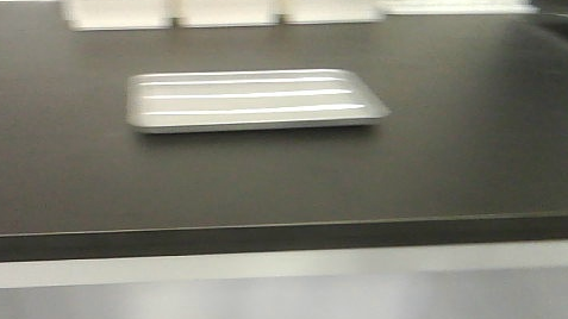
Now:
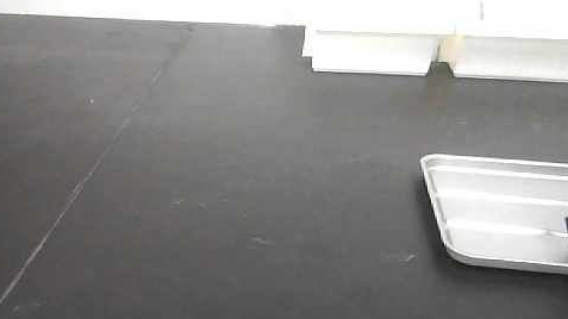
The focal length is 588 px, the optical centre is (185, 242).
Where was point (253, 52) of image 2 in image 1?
[32, 21]
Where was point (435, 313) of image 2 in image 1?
[123, 159]
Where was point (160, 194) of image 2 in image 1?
out of view
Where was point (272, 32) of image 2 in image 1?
[51, 6]
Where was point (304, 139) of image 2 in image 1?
[60, 75]
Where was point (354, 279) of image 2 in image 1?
[74, 148]
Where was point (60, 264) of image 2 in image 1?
out of view
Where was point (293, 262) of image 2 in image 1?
[33, 144]
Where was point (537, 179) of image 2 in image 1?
[218, 83]
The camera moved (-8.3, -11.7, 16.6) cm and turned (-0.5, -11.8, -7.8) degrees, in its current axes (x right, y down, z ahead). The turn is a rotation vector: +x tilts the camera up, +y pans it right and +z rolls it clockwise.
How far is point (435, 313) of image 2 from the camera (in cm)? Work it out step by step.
Same point in image 1: (123, 159)
Lens distortion: small
Without the rotation = (123, 159) rotated by (0.5, 11.8, 7.8) degrees = (256, 154)
Parallax in x = 256 - 435 = -179 px
Pixels from centre = 256 - 185 = 71 px
Depth = (focal length * move right - pixels from centre * move ahead) / parallax = (588 * (-8.3) - 71 * 16.6) / (-179) = (-4880.4 - 1178.6) / (-179) = -6059 / (-179) = 33.8 cm
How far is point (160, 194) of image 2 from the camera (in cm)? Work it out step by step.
Same point in image 1: out of view, so can't triangulate
Depth ~ 46.4 cm
